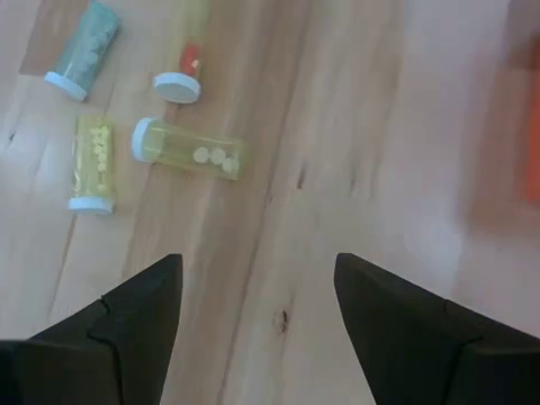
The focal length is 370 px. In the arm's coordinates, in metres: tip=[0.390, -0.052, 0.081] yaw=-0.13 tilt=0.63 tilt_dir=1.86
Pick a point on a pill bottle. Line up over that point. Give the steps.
Pill bottle: pixel (168, 145)
Where the gripper would land: (293, 272)
Offset right in the picture ≈ -0.068 m
Offset up in the picture ≈ 0.073 m
Picture right, in the arm's axes = (cos(yaw), sin(yaw)) = (cos(-0.13), sin(-0.13)) = (0.992, -0.130)
Picture up, in the arm's axes = (-sin(yaw), cos(yaw)) = (0.130, 0.992)
Move = offset right × picture right + offset up × picture up = -0.068 × (0.992, -0.130) + 0.073 × (0.130, 0.992) = (-0.058, 0.081) m
New position = tip + move = (0.390, -0.052) + (-0.058, 0.081) = (0.332, 0.029) m
Length of the move = √((-0.058)² + 0.081²) = 0.100 m
Lined up before moving (within 0.02 m)? 0.100 ≥ 0.02, so no
